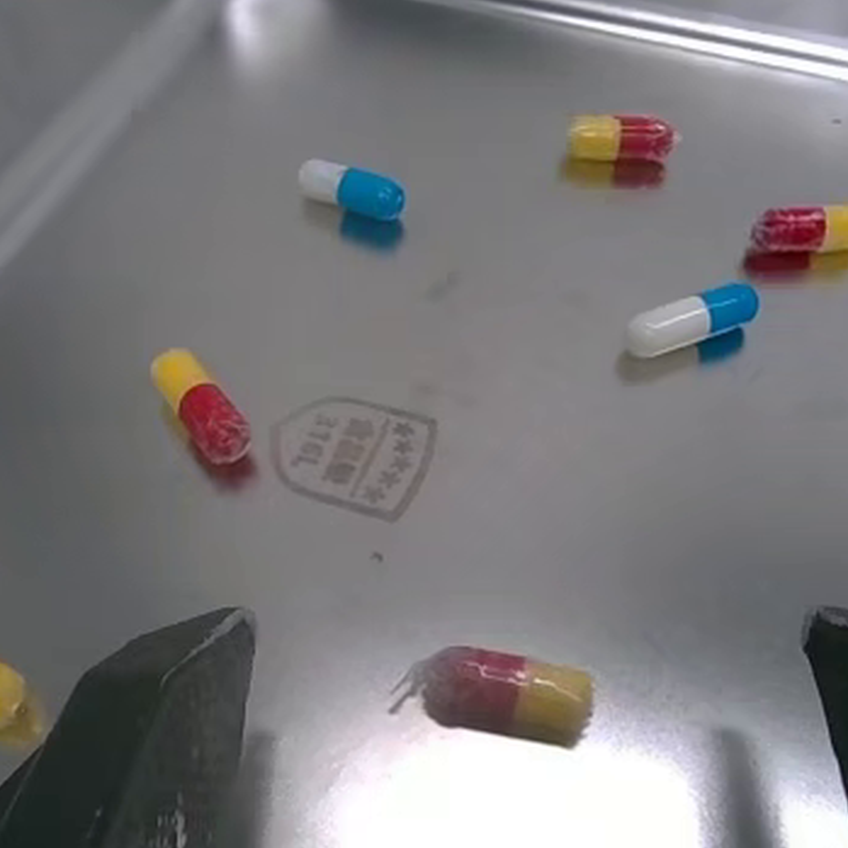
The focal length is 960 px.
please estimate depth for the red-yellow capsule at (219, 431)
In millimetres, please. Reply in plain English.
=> The z-distance from the camera to the red-yellow capsule at (219, 431) is 137 millimetres.
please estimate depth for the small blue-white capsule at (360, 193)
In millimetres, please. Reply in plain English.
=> The z-distance from the camera to the small blue-white capsule at (360, 193) is 167 millimetres.
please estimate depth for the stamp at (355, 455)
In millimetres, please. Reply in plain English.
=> The z-distance from the camera to the stamp at (355, 455) is 142 millimetres.
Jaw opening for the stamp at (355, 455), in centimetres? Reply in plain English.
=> The stamp at (355, 455) has a width of 2.4 centimetres.
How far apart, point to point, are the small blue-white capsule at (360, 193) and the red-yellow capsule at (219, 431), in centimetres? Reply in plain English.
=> A string stretched from the small blue-white capsule at (360, 193) to the red-yellow capsule at (219, 431) would measure 5.7 centimetres.
